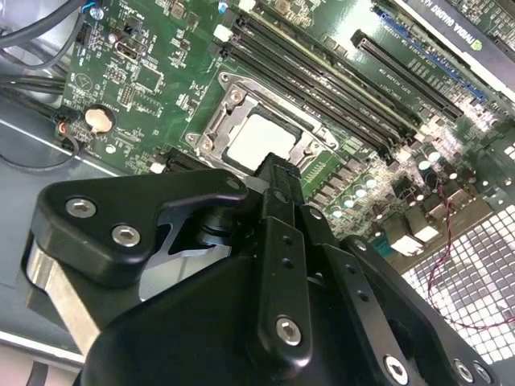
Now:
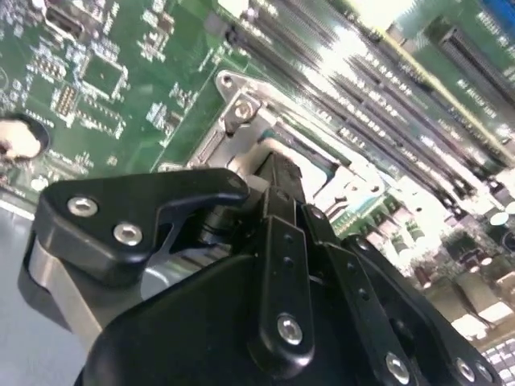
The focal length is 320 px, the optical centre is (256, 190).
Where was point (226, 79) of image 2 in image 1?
[225, 76]
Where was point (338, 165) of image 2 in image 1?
[303, 130]
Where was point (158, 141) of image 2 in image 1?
[184, 118]
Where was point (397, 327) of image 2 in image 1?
on the gripper
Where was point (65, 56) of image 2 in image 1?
[125, 68]
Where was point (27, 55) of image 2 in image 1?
[103, 69]
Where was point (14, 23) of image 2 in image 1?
[96, 50]
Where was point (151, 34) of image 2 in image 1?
[176, 51]
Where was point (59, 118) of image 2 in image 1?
[122, 106]
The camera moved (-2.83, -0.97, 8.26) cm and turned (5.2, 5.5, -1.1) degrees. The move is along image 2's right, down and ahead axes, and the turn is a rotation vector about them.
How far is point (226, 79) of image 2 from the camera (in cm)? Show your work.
Same point in image 1: (225, 76)
Lens distortion: small
Without the rotation = (225, 76) rotated by (-5.2, -5.5, 1.1) degrees = (197, 106)
Disparity in x = 197 - 226 = -29 px
Pixels from centre = 197 - 256 = -59 px
Depth = (focal length · move right - pixels from centre · move ahead) / disparity = (320 · (-2.83) - (-59) · 8.26) / (-29) = (-905.6 - (-487.34)) / (-29) = -418.26 / (-29) = 14.4 cm
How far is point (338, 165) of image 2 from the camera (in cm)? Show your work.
Same point in image 1: (303, 130)
Lens distortion: small
Without the rotation = (303, 130) rotated by (-5.2, -5.5, 1.1) degrees = (272, 161)
Disparity in x = 272 - 338 = -66 px
Pixels from centre = 272 - 256 = 16 px
Depth = (focal length · move right - pixels from centre · move ahead) / disparity = (320 · (-2.83) - 16 · 8.26) / (-66) = (-905.6 - 132.16) / (-66) = -1037.76 / (-66) = 15.7 cm
